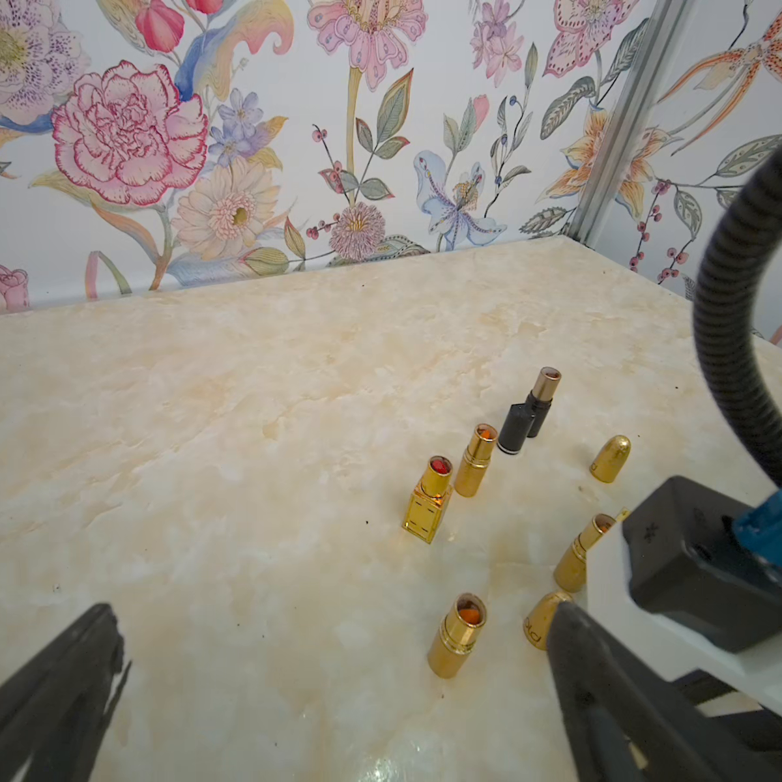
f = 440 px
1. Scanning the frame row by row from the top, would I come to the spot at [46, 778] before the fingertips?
No.
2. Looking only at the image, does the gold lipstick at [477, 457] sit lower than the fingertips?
No.
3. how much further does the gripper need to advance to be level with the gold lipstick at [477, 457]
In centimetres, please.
20.3 cm more.
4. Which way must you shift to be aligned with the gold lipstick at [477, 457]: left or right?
I'm going with right.
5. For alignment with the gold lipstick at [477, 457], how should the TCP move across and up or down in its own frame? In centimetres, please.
It's 10.6 cm to the right and 10.6 cm down.
